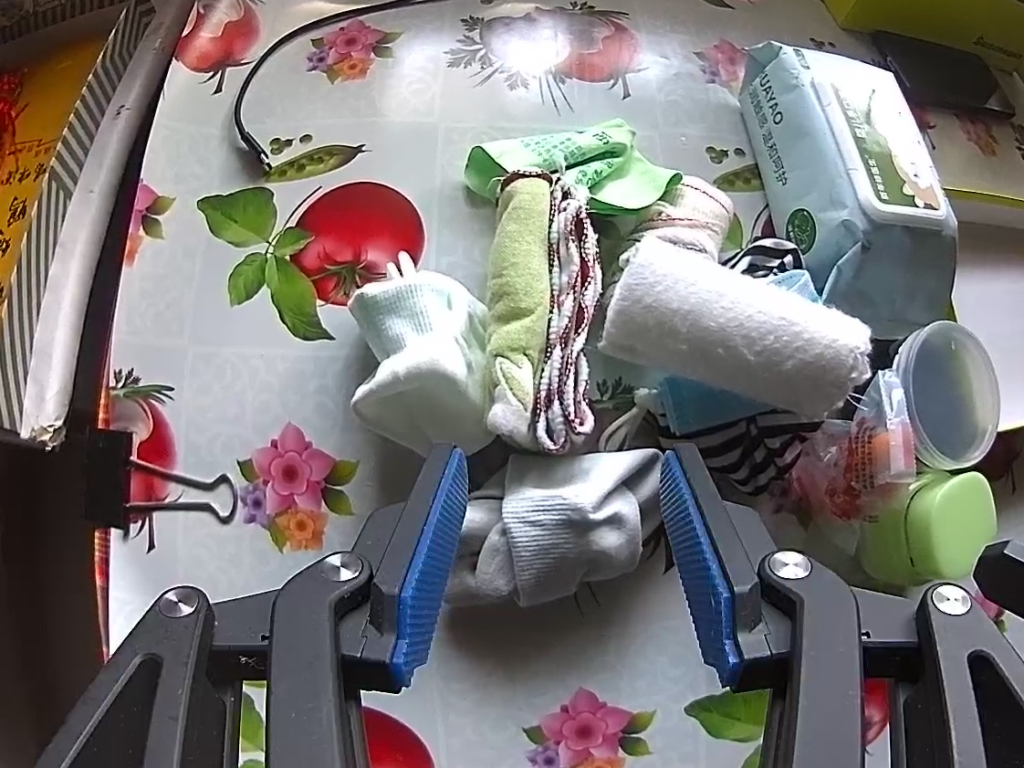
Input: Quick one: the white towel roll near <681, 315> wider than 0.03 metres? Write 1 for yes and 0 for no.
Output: 1
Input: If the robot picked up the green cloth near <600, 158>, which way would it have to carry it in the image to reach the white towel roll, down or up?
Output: down
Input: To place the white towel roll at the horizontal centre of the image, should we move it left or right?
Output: left
